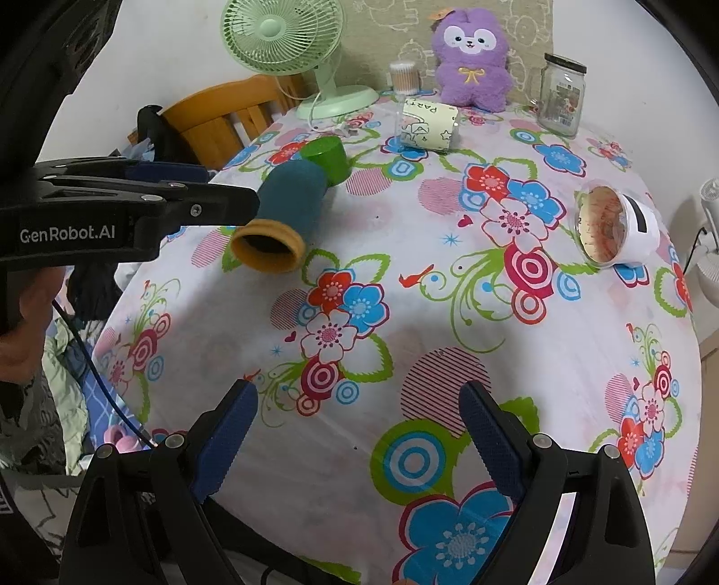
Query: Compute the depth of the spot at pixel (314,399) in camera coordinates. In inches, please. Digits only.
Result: 7.0
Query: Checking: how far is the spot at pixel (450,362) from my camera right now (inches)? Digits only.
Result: 6.8
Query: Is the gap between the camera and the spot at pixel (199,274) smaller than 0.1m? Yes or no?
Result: No.
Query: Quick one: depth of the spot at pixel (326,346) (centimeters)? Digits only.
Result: 19.5
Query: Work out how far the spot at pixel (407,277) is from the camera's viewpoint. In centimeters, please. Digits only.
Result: 21.1
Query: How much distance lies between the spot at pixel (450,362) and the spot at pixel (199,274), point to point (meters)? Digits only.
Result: 0.265
